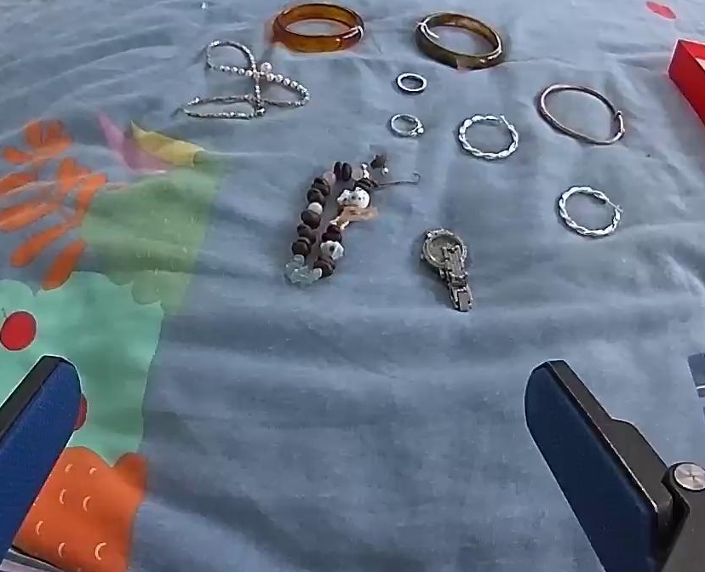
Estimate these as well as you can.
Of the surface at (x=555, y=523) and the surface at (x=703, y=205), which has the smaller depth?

The surface at (x=555, y=523)

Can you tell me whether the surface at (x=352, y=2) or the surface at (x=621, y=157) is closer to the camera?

The surface at (x=621, y=157)

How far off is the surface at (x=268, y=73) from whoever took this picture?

35.1 centimetres

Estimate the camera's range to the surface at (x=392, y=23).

41.1 centimetres

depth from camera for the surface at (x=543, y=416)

10.8 centimetres

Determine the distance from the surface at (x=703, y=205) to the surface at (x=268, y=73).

32.3 centimetres

